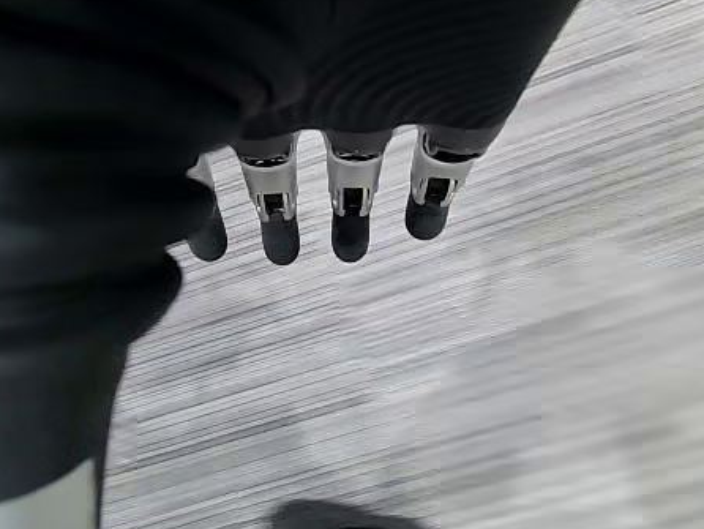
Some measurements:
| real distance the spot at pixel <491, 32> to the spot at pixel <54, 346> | 68 mm. |
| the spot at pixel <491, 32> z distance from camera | 70 mm. |
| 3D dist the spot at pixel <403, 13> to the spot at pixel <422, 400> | 500 mm. |
